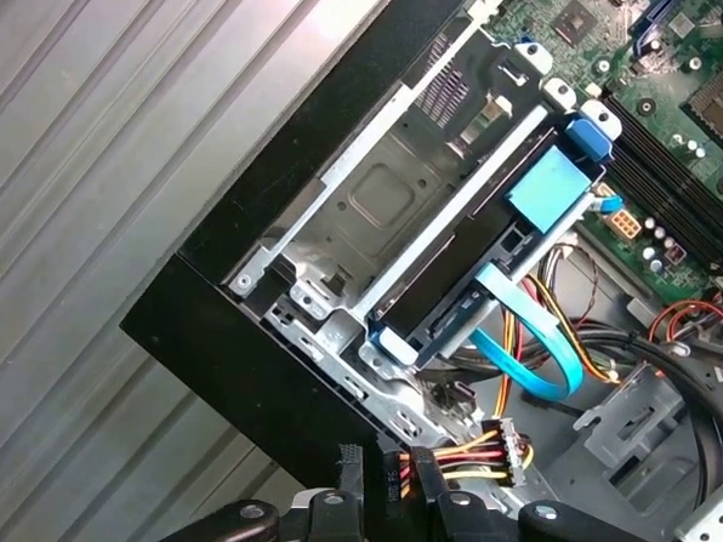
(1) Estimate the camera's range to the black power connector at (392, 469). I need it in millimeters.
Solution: 161 mm
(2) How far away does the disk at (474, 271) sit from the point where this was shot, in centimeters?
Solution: 18.7 cm
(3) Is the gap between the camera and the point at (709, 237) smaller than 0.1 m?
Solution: no
